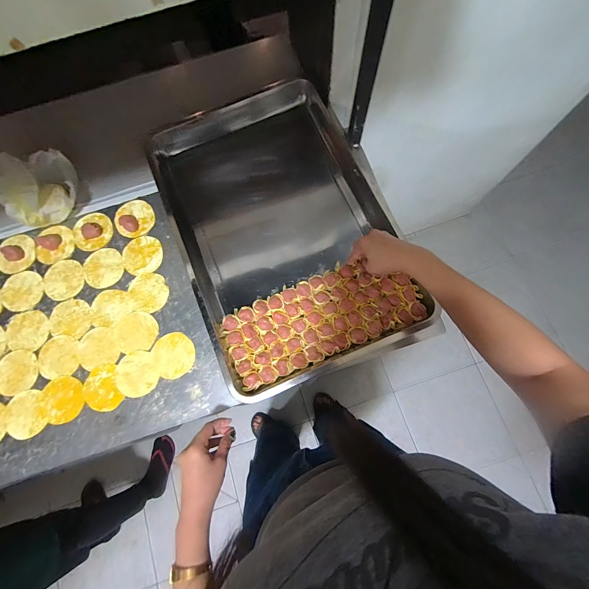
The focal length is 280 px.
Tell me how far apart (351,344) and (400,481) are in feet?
0.962

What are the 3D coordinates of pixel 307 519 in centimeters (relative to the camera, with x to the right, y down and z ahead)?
(1.0, 17.3, 20.9)

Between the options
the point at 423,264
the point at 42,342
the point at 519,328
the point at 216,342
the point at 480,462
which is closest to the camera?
the point at 519,328

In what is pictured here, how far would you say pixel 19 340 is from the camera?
55.3 centimetres

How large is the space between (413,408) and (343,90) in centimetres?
120.3

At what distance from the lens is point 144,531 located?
1.179m

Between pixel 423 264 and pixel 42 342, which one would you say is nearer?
pixel 423 264

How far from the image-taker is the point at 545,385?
0.289 metres

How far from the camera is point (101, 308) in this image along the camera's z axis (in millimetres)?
566

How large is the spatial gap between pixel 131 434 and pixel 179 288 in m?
0.279

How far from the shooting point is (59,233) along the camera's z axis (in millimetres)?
610

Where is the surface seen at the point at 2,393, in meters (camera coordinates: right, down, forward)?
(-0.544, 0.186, 0.524)

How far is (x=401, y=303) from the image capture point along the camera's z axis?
506mm

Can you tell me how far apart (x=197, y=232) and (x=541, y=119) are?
1231 mm

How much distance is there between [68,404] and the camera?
20.43 inches

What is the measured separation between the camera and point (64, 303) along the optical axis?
57.4cm

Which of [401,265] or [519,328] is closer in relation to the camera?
[519,328]

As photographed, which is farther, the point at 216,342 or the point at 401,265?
the point at 216,342

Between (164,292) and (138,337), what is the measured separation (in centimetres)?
9.9

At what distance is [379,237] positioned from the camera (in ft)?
1.471

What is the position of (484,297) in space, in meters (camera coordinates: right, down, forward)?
(0.241, 0.004, 0.355)

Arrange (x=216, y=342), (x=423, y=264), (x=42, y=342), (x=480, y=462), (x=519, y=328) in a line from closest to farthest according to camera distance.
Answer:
(x=519, y=328) → (x=423, y=264) → (x=216, y=342) → (x=42, y=342) → (x=480, y=462)

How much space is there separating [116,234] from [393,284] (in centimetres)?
57.4
